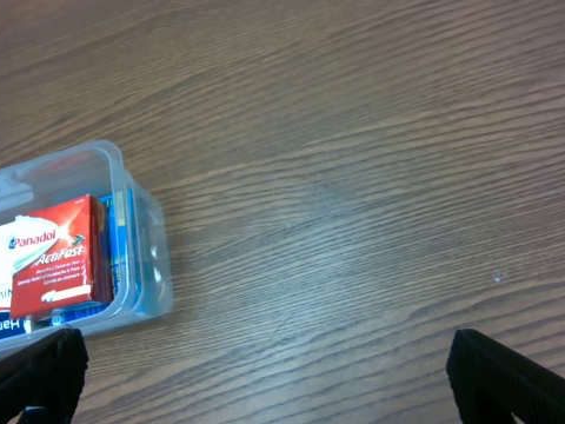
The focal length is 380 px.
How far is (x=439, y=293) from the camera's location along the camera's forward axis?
0.305 m

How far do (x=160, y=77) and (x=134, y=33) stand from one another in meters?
0.080

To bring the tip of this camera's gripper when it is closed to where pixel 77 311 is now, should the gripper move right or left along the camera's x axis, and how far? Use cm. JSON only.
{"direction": "left", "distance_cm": 15.4}

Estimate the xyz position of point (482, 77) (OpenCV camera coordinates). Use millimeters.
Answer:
(184, -124, 360)

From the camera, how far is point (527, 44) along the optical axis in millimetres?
364

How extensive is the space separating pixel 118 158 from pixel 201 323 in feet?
0.499

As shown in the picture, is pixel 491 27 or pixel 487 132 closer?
pixel 487 132

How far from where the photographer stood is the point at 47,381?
0.258ft

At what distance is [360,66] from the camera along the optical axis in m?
0.382

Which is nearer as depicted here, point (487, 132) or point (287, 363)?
point (287, 363)

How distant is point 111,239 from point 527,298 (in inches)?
13.17

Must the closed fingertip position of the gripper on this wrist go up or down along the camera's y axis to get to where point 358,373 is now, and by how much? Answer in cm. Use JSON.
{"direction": "down", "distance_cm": 8.9}

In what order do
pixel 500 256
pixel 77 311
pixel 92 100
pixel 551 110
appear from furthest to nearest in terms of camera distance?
pixel 92 100 → pixel 551 110 → pixel 500 256 → pixel 77 311

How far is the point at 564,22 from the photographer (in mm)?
366

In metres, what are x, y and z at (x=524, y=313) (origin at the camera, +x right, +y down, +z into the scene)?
(0.179, 0.076, 0.292)

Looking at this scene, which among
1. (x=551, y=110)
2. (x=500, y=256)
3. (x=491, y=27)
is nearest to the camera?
(x=500, y=256)

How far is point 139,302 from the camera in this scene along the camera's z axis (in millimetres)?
264

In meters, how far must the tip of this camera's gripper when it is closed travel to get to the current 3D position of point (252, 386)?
0.232

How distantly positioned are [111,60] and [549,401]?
19.26 inches

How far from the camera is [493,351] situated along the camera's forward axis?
0.261ft

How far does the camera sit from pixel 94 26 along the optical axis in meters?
0.455

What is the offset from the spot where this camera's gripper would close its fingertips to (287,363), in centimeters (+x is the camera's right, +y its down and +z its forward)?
(0.9, 8.5, 20.9)

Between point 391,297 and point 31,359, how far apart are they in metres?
0.275

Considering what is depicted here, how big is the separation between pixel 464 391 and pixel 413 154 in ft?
0.921

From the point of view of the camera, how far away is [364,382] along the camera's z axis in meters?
0.292

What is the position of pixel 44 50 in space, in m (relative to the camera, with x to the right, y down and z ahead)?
(-0.298, -0.202, 0.456)
